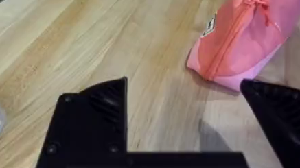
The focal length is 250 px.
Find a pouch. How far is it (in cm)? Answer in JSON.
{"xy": [254, 25], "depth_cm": 26.6}
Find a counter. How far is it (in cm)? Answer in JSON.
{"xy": [82, 55], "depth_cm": 31.8}
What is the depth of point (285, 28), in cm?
31.5
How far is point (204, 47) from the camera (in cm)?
30.7
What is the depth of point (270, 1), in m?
0.290
